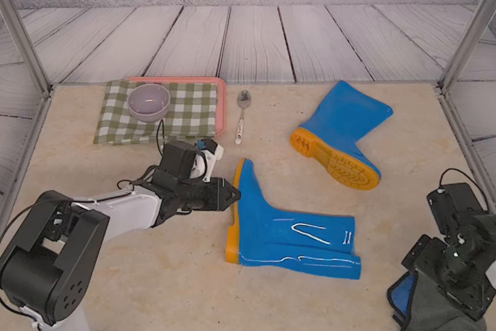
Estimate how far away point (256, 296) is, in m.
0.85
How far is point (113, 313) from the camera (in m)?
0.83
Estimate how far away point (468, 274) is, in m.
0.60
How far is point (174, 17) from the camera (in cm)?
110.5
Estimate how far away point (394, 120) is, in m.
1.15
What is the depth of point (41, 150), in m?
1.10
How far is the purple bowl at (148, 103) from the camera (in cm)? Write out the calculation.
Real size ≈ 11.4 cm
Edges: (126, 103), (170, 103)
Size in pixels = 170 - 126 = 44 px
Focal length ≈ 420 px
Distance = focal length · real size / size in pixels = 420 · 11.4 / 44 = 108.8 cm
